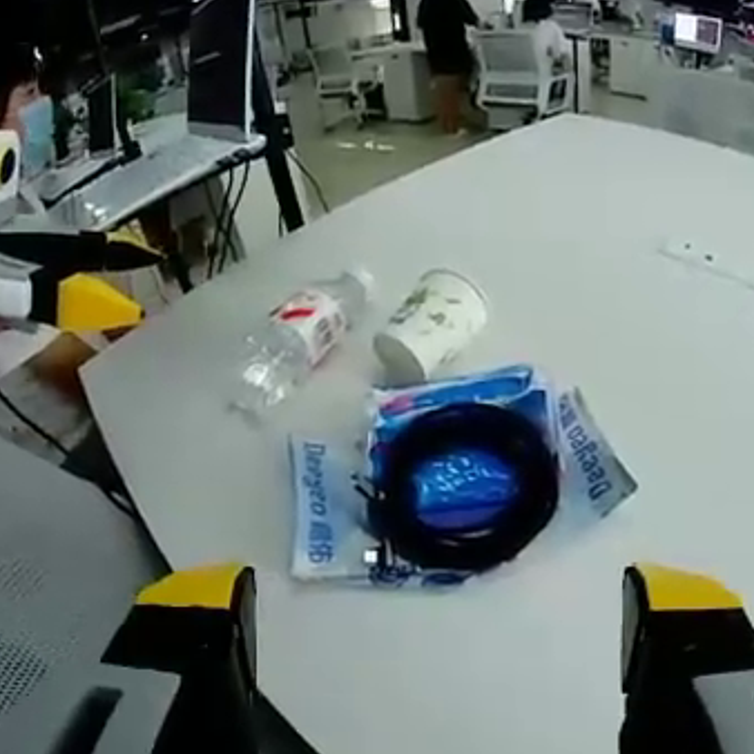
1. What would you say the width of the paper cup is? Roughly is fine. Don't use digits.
Fifty-seven millimetres
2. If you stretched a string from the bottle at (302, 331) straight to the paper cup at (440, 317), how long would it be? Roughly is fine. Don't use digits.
One hundred fourteen millimetres
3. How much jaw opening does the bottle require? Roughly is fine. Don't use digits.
Fifty-nine millimetres
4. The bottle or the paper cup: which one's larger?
The bottle
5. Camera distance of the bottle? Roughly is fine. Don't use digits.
Three hundred seventy-six millimetres
